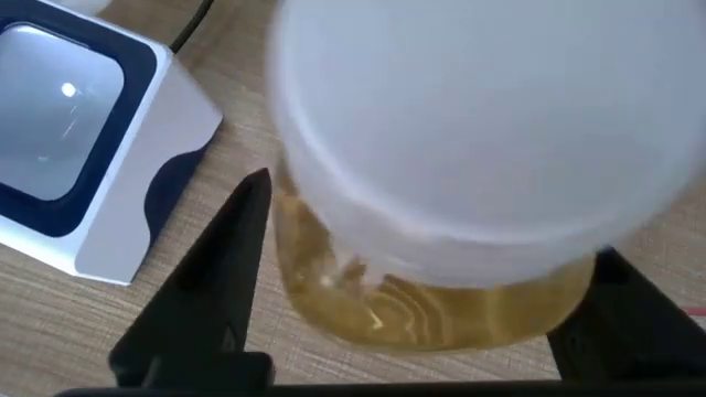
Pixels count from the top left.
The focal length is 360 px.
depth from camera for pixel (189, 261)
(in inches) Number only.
3.3
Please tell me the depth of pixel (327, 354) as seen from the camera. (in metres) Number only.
0.188
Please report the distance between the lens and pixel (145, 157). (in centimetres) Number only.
16.1
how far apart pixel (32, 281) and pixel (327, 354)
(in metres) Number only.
0.165
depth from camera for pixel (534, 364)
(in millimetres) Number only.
188
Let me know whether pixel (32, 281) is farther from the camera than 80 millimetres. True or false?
True.
